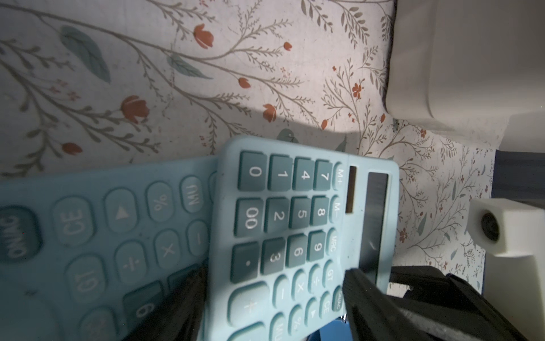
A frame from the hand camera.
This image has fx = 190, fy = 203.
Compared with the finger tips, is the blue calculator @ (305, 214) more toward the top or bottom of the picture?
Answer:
top
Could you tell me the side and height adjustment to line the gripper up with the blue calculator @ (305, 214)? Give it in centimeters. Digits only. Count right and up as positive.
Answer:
+1.9, +1.7
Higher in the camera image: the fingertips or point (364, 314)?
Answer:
the fingertips
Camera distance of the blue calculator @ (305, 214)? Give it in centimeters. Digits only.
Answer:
11.1
